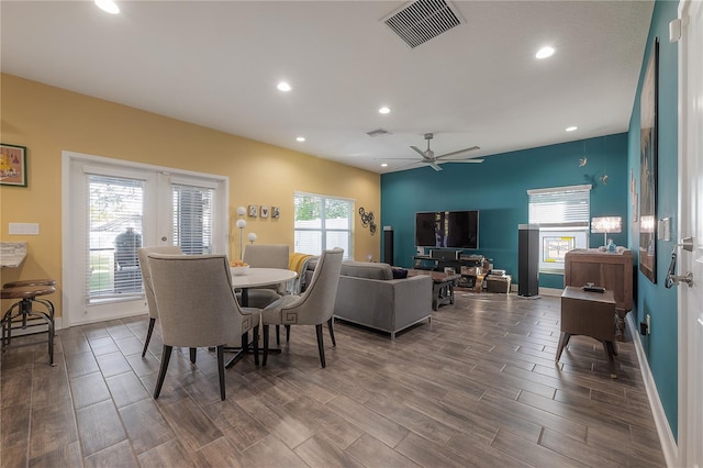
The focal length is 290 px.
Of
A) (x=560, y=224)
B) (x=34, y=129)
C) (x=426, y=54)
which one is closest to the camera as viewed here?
(x=426, y=54)

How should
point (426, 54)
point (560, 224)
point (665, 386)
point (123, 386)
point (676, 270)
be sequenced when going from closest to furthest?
point (676, 270) → point (665, 386) → point (123, 386) → point (426, 54) → point (560, 224)

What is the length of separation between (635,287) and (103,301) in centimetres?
637

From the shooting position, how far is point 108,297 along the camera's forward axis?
3.69 metres

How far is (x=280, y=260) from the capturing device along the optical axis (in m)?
3.74

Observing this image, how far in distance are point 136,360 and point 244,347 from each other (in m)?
0.90

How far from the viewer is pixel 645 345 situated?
2.27m

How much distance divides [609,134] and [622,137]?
7.2 inches

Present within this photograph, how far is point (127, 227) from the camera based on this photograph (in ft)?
12.6

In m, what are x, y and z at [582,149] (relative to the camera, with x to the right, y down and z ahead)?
(4.06, -1.48, 5.04)

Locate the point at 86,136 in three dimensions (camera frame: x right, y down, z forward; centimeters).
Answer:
(-322, -118, 348)

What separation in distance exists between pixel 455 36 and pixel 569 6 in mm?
779

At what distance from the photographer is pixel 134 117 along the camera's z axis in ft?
12.6

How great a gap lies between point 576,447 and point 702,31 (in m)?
1.89

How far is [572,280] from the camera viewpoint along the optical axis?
3.52 m

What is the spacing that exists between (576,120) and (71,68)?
623 cm

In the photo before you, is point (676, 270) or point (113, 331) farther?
point (113, 331)

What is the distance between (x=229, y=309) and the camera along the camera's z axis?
1933 millimetres

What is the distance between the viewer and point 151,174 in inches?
159

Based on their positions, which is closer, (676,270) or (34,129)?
(676,270)

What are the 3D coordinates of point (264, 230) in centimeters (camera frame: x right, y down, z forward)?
(-161, -7, 528)

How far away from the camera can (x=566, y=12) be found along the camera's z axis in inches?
84.2

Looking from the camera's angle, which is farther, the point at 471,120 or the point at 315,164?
the point at 315,164
